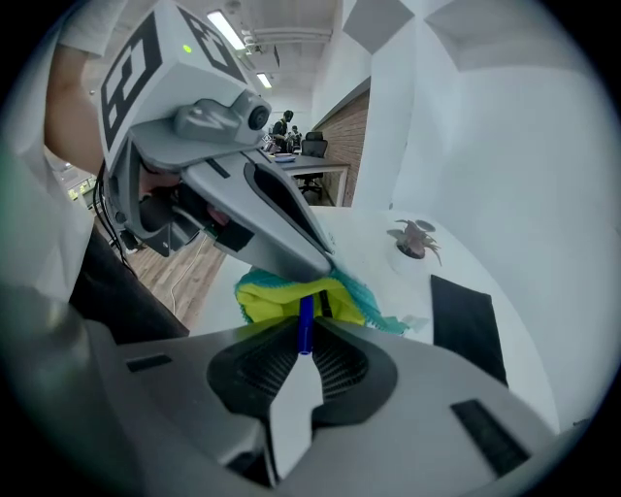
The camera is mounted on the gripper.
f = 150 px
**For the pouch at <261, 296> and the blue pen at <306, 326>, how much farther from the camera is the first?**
Just about 0.034 m.

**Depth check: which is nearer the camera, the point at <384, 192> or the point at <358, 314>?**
The point at <358, 314> is closest.

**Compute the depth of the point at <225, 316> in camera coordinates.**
Roughly 0.162 m.

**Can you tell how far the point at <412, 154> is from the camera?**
It's roughly 0.398 m from the lens.

